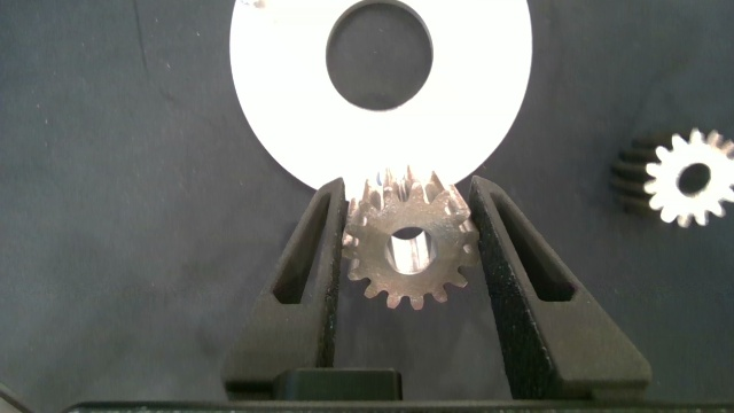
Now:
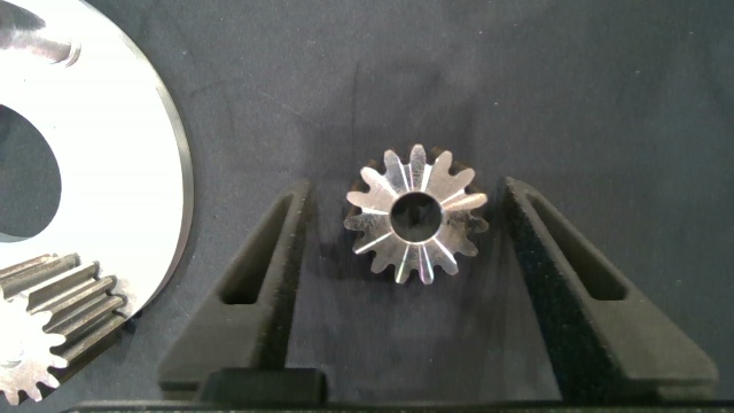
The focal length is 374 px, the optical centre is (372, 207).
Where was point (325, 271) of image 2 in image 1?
[571, 205]
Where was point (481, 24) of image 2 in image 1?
out of view
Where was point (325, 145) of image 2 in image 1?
[612, 116]
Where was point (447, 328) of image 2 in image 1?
[636, 271]
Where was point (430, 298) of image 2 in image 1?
[634, 246]
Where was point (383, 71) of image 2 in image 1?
[674, 79]
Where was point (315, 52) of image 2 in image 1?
[635, 50]
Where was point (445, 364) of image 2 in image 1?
[623, 297]
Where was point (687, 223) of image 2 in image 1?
out of view
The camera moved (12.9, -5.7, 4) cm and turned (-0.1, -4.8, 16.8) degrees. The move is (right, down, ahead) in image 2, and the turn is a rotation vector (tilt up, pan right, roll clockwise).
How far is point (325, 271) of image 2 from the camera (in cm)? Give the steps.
Match in image 1: (571, 205)
Lens distortion: small
With the camera's turn undone = (571, 205) rotated by (0.1, 4.8, -16.8) degrees = (603, 139)
Shift in x = 603 - 325 = 278 px
Pixels from centre = 603 - 372 = 231 px
Depth = (focal length · move right - pixels from centre · move ahead) / shift = (374 · 12.9 - 231 · 4) / 278 = (4824.6 - 924) / 278 = 3900.6 / 278 = 14.0 cm
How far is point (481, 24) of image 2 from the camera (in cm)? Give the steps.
Match in image 1: out of view, so can't triangulate
Estimated depth ≈ 11.9 cm
